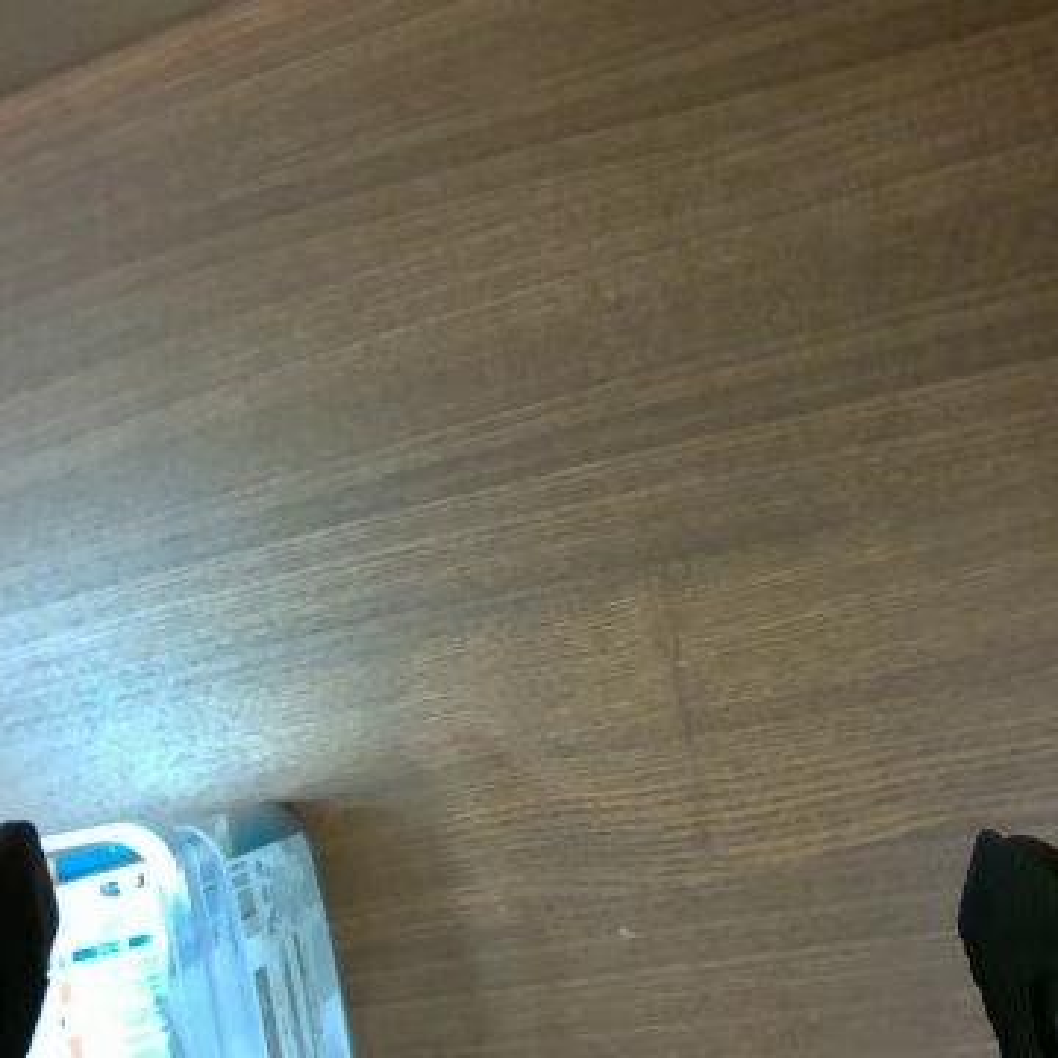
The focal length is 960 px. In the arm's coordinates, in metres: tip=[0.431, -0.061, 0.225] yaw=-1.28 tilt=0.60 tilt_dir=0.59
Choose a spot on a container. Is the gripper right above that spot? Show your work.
Container: at (192, 950)
Spot straight below the gripper: (671, 728)
Error right in the picture ≈ -0.131 m
Error up in the picture ≈ -0.060 m
Picture right, in the arm's axes = (cos(yaw), sin(yaw)) = (cos(-1.28), sin(-1.28)) = (0.287, -0.958)
Picture up, in the arm's axes = (-sin(yaw), cos(yaw)) = (0.958, 0.287)
Move = error right × picture right + error up × picture up = -0.131 × (0.287, -0.958) + (-0.060) × (0.958, 0.287) = (-0.095, 0.108) m
Target = tip + move = (0.431, -0.061) + (-0.095, 0.108) = (0.336, 0.047) m
Length of the move = √((-0.095)² + 0.108²) = 0.144 m
Lined up (within 0.02 m)? 0.144 ≥ 0.02, so no
